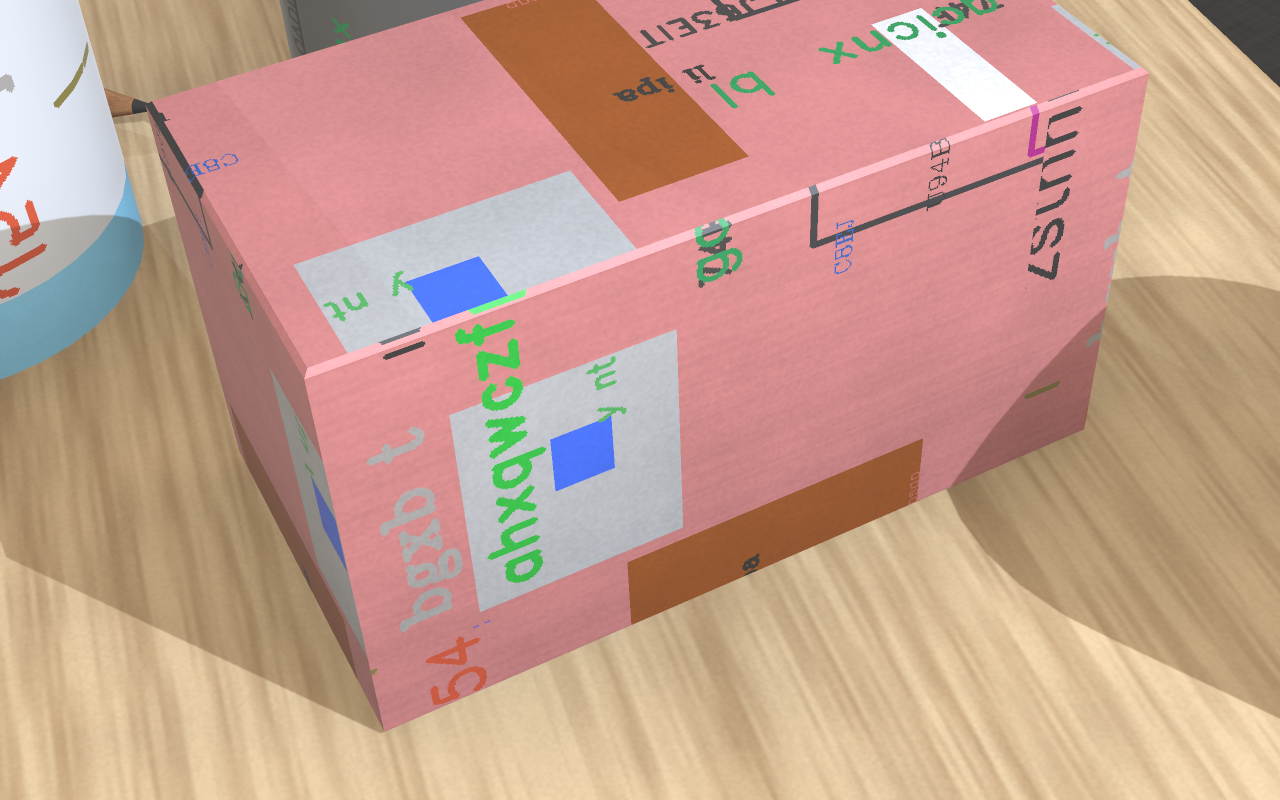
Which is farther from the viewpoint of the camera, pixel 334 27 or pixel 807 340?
pixel 334 27

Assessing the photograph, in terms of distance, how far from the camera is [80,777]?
0.25 metres

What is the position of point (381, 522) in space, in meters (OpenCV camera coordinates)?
(-0.033, 0.015, 0.230)

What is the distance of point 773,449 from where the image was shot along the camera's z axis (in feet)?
0.85

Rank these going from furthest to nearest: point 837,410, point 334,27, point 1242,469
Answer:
1. point 334,27
2. point 1242,469
3. point 837,410

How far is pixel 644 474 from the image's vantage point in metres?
0.25

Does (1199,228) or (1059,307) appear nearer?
(1059,307)

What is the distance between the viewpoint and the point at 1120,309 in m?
0.32

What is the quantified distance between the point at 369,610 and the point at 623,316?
5.2 cm

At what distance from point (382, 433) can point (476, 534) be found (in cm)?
2.6

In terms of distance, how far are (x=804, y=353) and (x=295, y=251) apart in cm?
7.0

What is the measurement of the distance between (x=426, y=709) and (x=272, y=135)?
0.08 meters

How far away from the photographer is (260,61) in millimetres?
383

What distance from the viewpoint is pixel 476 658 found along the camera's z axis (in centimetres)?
25.6

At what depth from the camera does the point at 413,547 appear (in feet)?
0.77

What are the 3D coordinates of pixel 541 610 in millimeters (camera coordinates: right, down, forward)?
(-14, 30, 256)

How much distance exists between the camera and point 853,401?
0.26m
